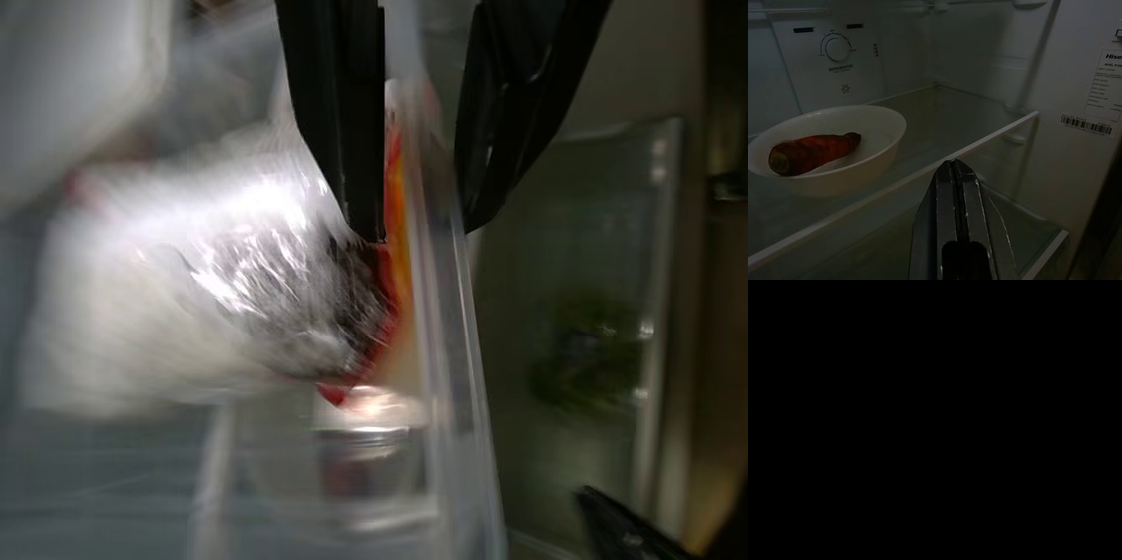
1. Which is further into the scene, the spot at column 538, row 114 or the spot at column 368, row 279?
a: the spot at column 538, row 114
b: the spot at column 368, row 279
b
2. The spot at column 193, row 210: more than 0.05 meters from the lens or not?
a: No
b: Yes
b
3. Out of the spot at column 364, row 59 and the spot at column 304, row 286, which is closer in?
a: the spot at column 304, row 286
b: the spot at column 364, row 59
b
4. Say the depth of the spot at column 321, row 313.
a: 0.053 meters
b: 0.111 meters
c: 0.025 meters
b
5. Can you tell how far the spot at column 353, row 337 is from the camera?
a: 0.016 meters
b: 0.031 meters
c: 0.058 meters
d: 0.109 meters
d
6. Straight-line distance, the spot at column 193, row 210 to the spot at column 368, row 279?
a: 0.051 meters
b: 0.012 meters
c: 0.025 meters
a
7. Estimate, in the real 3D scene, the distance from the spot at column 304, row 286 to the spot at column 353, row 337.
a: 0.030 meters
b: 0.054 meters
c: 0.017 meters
c
